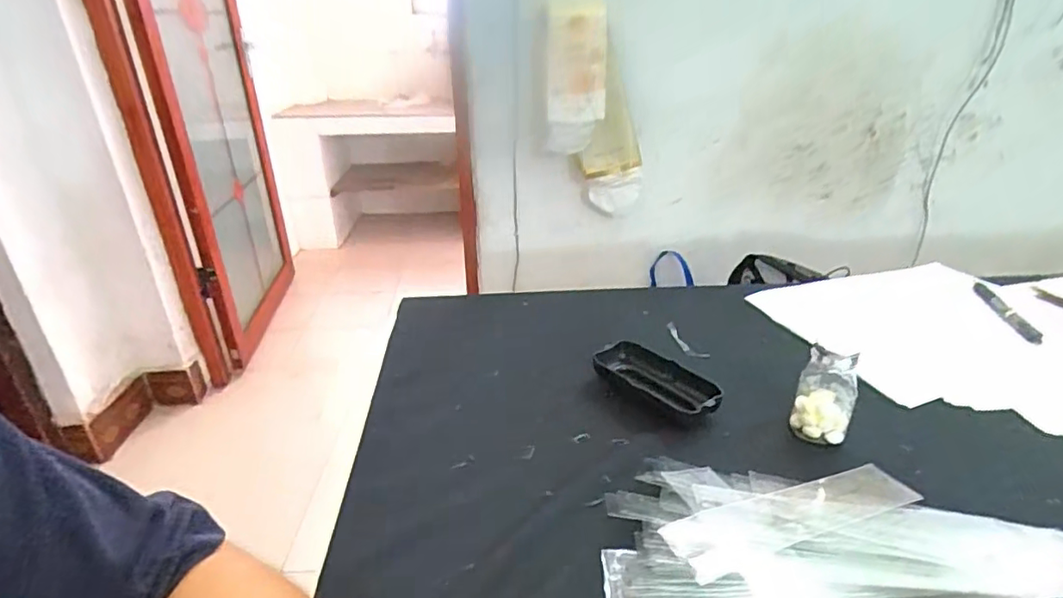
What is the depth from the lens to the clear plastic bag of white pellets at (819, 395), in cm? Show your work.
Edge pixels: (838, 353), (814, 443)
Actual size across the view ≈ 7.1 cm
Apparent size = √((838 − 814)² + (443 − 353)²) = 93 px
Focal length ≈ 570 px
Depth = focal length × actual size ÷ apparent size = 570 × 7.1 ÷ 93 = 43.5 cm
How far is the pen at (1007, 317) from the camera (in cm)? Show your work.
Edge pixels: (973, 284), (1041, 343)
Actual size across the view ≈ 9.4 cm
Apparent size = √((1041 − 973)² + (343 − 284)²) = 90 px
Depth = focal length × actual size ÷ apparent size = 570 × 9.4 ÷ 90 = 59.5 cm
